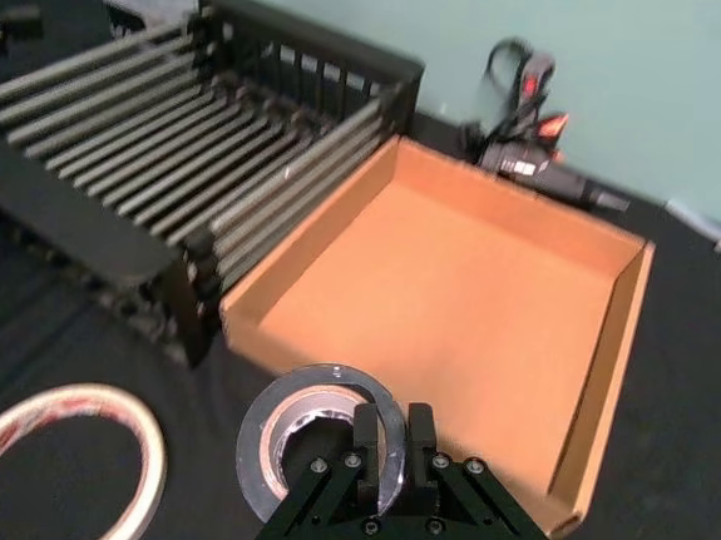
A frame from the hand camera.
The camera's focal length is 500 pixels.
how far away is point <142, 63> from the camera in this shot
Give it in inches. 15.6 inches
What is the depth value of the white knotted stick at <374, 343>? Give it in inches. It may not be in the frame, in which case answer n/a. n/a
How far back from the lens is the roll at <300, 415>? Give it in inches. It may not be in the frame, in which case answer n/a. 7.3 inches
